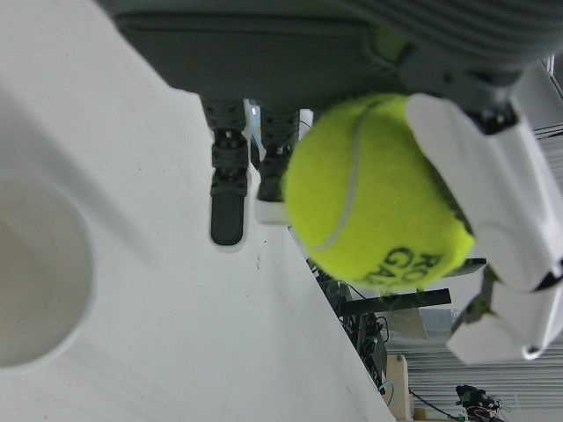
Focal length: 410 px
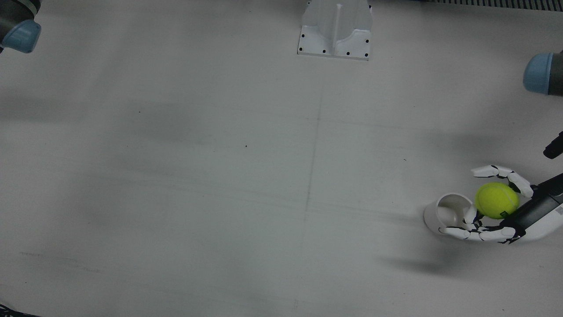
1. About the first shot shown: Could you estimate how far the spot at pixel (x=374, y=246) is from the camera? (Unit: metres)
0.113
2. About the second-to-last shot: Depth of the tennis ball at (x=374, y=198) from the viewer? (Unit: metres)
0.109
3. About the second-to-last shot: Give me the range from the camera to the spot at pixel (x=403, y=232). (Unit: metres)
0.110
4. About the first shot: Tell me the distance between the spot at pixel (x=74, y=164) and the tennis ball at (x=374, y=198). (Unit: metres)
0.306
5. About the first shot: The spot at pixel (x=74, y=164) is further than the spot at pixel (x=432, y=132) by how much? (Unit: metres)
0.257
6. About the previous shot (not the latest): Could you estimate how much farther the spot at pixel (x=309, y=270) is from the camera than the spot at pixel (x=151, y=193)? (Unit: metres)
0.424
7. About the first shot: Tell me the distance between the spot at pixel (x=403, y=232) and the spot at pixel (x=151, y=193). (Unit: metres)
0.357
